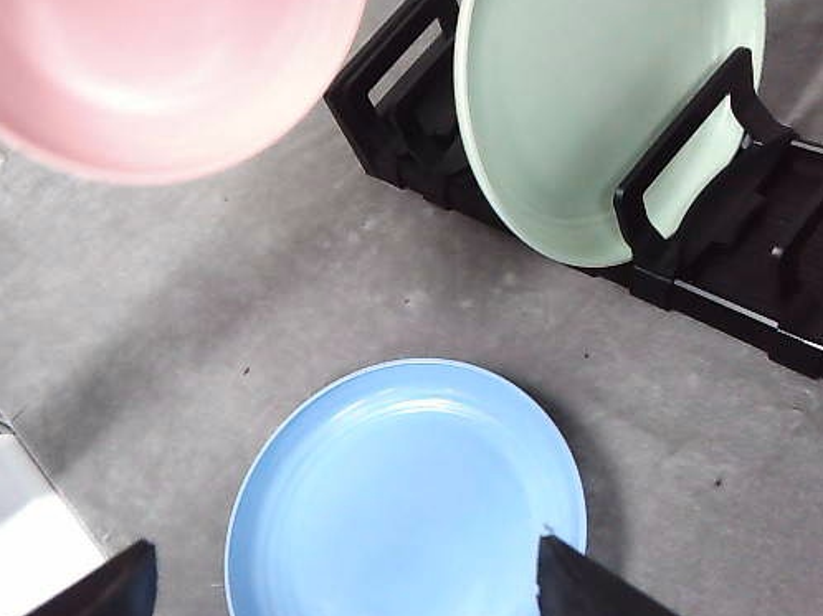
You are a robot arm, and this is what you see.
Q1. What translation, sideways and vertical only, points the jaws at the pink plate at (x=116, y=85)? Measure in centimeters. Roughly is fine.
A1. left by 9 cm and up by 8 cm

Q2. How far to go forward till I'm level with the green plate at (x=570, y=76)? Measure in centimeters. Roughly is fine.
A2. 30 cm

Q3. Can you see if the green plate at (x=570, y=76) is left of the fingertips? True or false?
A3. false

Q4. How far must the end effector move forward until its tips are level with the pink plate at (x=116, y=85)? Measure in centimeters. Roughly is fine.
A4. 23 cm

Q5. How should I move, left or right, to get my gripper in line with the blue plate at (x=399, y=502)?
A5. right

Q6. How much further along its pointing direction must the tool tip go to reach the level of the blue plate at (x=399, y=502)? Measure in centimeters. Roughly is fine.
A6. 25 cm

Q7. Relative to the gripper's current aim, how far over and up or down is the rack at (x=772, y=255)? Measure in centimeters. Roughly is fine.
A7. right by 18 cm and up by 1 cm

